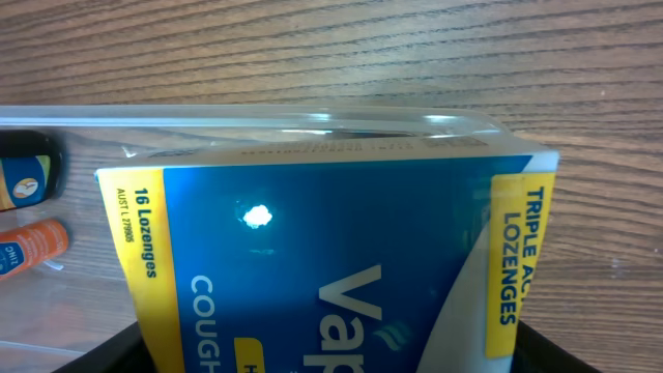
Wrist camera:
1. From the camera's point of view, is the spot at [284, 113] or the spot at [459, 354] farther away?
the spot at [284, 113]
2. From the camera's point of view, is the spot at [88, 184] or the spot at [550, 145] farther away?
the spot at [88, 184]
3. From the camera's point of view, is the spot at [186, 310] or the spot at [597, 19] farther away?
the spot at [597, 19]
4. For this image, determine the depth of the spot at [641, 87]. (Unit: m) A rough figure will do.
0.17 meters
